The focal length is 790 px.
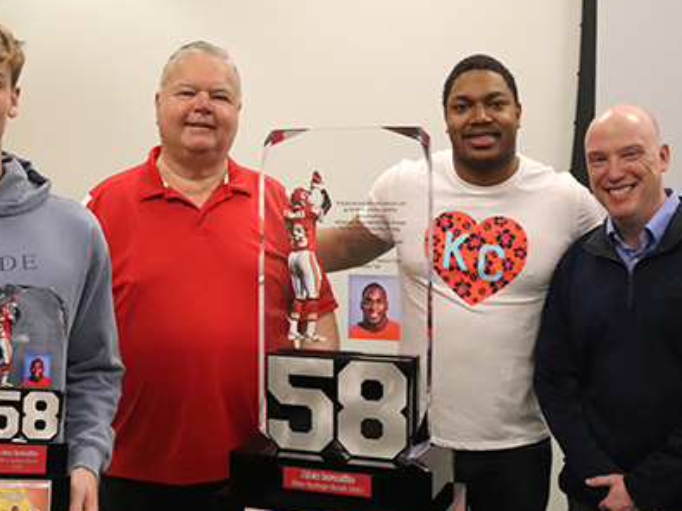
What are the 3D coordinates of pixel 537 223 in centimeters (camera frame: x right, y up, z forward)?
(49, 8, 201)

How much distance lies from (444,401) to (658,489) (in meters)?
0.52

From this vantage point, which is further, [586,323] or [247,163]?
[247,163]

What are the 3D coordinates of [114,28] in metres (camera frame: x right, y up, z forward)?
(-1.13, 1.14, 3.89)

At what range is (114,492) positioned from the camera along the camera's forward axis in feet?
6.02

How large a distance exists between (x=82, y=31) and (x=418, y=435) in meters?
3.30

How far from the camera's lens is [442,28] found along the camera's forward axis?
3422mm

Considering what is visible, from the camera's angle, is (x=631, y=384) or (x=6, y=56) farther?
(x=631, y=384)

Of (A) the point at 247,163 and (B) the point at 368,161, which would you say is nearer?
(B) the point at 368,161

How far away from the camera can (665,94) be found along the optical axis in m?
3.10

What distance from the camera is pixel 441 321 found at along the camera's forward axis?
1.99 m

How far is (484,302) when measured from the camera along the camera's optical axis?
6.50 ft

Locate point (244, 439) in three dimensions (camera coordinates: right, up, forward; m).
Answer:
(-0.23, -0.43, 1.86)

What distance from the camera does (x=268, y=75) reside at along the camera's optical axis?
368cm

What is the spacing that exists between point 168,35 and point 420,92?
1291mm

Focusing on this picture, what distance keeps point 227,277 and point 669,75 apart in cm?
210

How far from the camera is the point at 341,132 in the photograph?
53.9 inches

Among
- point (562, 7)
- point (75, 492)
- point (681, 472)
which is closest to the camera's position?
point (75, 492)

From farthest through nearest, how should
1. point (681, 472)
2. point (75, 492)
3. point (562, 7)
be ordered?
1. point (562, 7)
2. point (681, 472)
3. point (75, 492)

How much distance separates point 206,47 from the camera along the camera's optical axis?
1950 millimetres

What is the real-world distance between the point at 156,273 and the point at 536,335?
0.95 m

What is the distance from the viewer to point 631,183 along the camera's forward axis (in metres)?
1.82

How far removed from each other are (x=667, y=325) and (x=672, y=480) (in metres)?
0.33
